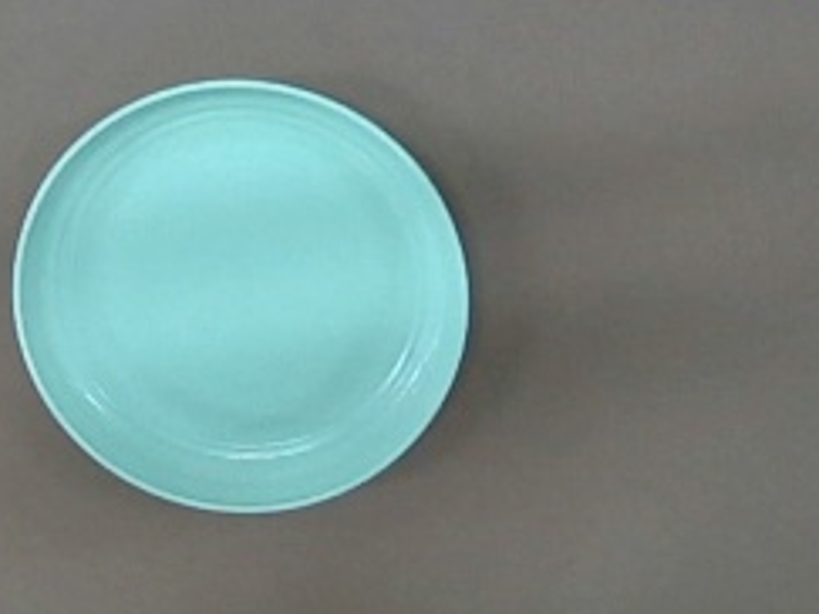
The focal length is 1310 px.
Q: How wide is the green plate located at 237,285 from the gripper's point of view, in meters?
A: 0.196 meters
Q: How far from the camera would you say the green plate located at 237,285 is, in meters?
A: 0.584 meters
